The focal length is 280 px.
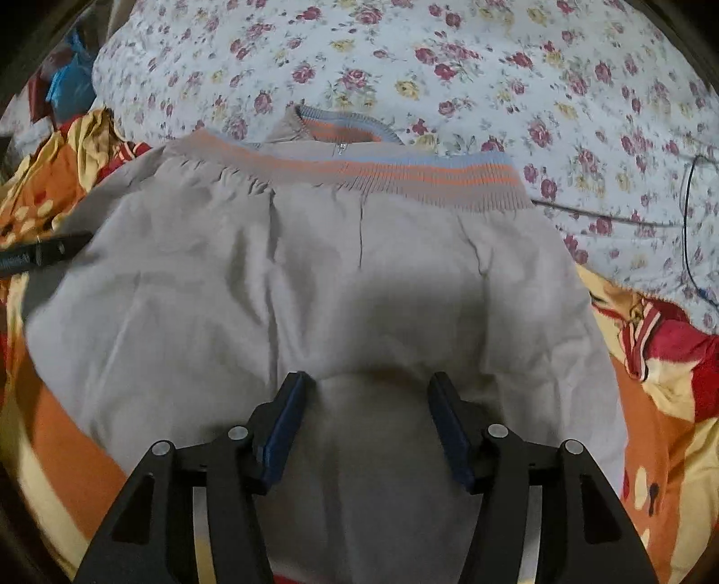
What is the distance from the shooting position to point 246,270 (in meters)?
0.13

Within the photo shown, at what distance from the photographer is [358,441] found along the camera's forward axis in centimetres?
9.8

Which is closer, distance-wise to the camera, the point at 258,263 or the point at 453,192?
the point at 258,263

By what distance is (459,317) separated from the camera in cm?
12.9

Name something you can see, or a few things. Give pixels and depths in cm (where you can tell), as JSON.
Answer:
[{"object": "thin black cable", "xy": [685, 231]}, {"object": "white floral sheet", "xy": [449, 59]}, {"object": "striped collar", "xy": [345, 123], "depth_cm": 22.4}]

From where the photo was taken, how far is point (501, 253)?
0.15m

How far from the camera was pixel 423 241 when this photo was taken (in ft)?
0.49

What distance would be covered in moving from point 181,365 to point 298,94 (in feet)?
0.94

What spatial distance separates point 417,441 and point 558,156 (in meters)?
0.28

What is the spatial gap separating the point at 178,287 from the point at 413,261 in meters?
0.12

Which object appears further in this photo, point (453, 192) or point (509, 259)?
point (453, 192)

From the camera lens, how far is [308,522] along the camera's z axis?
0.264ft

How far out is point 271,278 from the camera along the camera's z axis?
13.2cm

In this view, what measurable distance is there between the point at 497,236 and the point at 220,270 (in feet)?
0.53

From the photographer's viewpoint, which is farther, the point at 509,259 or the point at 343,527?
the point at 509,259

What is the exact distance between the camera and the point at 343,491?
88 millimetres

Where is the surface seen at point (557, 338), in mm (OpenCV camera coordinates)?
(102, 17, 119)

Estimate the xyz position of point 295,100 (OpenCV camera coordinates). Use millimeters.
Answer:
(-76, -224, 231)
